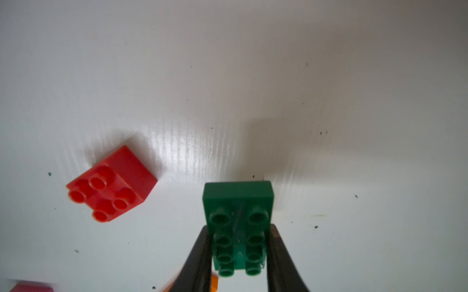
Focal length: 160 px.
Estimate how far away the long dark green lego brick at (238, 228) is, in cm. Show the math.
Actual span ≈ 3.0 cm
Edge pixels: (208, 229), (269, 227)
Span in the image = √((269 - 208)² + (229 - 227)²) = 61 px
Depth = focal length · actual span / span in the image = 160 · 3.0 / 61 = 7.9 cm
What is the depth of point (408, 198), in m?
0.139
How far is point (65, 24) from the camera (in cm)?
8.3
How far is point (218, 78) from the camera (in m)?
0.096
